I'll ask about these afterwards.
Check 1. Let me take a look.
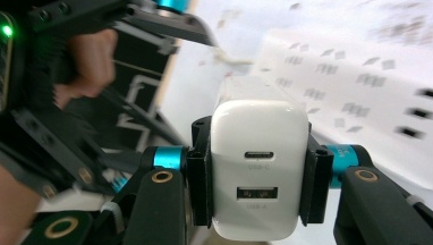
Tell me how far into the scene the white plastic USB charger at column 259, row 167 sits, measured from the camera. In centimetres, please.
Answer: around 8.1 centimeters
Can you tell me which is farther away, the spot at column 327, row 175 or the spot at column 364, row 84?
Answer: the spot at column 364, row 84
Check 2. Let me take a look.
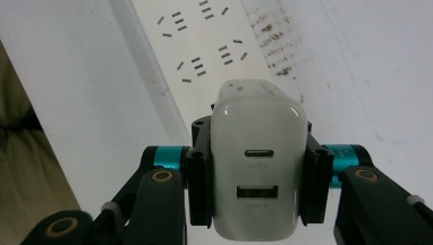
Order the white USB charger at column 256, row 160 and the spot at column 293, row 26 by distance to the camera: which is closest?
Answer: the white USB charger at column 256, row 160
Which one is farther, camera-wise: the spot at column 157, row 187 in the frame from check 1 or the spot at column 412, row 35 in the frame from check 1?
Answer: the spot at column 412, row 35 in the frame from check 1
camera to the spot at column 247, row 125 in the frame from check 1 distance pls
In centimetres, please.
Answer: around 7.7 centimeters
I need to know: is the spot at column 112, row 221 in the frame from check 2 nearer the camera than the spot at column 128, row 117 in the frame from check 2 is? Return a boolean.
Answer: true
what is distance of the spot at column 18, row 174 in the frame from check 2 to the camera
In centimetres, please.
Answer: around 35.5 centimeters
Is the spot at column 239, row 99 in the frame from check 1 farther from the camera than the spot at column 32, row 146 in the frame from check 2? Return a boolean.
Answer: false
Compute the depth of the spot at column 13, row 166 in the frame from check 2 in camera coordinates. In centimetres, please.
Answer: around 35.8 centimeters
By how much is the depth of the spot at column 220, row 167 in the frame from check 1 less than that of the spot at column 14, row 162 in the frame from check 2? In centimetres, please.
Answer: 27.7 centimeters
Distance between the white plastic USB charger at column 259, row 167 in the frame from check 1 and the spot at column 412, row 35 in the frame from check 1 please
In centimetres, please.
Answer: around 20.1 centimeters
